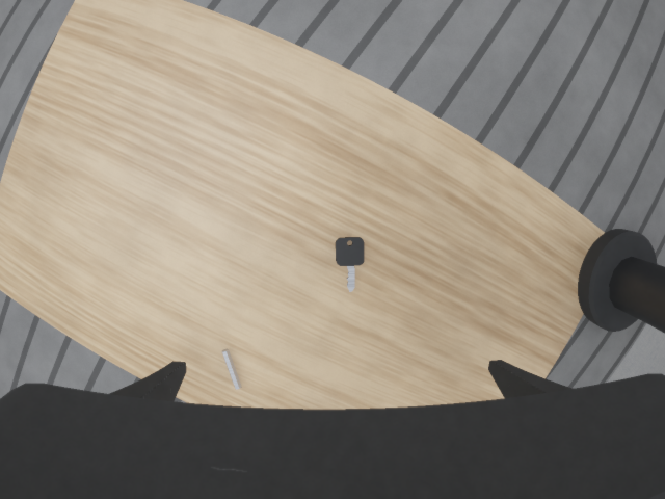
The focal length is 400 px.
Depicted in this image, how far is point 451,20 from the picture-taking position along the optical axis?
262 mm

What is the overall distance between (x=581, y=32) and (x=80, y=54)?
1.364 ft

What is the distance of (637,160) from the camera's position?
0.944ft

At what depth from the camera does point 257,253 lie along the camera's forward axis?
0.936ft

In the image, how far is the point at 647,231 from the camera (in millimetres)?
300

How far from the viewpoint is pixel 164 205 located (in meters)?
0.275

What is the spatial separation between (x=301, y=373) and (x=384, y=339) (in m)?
0.070

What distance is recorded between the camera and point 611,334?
0.316m

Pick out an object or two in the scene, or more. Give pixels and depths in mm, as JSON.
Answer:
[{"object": "key", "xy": [349, 256], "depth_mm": 286}]

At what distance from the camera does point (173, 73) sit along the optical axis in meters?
0.259

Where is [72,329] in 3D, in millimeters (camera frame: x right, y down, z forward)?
(-221, 68, 288)

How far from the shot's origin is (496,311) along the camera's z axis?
0.994 feet

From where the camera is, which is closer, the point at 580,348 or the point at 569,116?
the point at 569,116

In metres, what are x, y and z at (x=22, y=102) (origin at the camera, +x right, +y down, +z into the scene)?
(-0.259, -0.125, 0.252)

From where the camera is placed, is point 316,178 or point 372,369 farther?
point 372,369

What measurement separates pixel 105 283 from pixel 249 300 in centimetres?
11.9

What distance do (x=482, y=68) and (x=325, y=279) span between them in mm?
199
